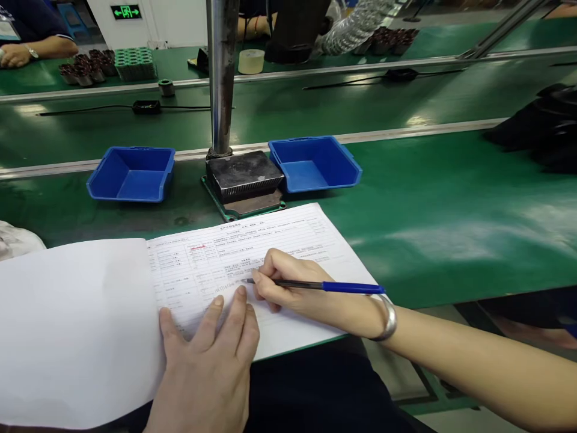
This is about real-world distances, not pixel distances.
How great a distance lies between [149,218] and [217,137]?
21.3 cm

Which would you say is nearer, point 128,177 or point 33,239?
point 33,239

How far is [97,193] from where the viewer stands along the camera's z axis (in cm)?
20.7

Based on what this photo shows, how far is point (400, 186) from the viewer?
44.3 centimetres

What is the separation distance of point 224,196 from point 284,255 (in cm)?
12.9

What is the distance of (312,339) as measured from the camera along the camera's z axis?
248 mm

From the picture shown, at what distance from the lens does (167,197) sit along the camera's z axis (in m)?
0.29

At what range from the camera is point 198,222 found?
0.929ft

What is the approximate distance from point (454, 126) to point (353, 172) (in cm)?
41.6

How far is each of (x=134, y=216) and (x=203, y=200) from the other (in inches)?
4.96

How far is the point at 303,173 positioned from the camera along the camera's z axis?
0.40m

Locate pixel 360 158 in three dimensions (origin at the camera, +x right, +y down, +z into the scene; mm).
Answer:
(133, -157, 461)

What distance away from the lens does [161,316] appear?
18.9 centimetres

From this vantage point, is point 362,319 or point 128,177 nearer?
point 362,319

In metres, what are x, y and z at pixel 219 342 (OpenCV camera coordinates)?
(-0.065, 0.164, 0.177)

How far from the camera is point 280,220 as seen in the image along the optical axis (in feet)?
1.02

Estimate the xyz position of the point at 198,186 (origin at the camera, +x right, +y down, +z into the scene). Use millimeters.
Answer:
(-161, -76, 319)

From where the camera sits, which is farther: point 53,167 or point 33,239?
point 53,167

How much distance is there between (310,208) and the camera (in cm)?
33.1

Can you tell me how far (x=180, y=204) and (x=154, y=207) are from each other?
4.8 cm

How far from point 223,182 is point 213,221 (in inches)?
3.83
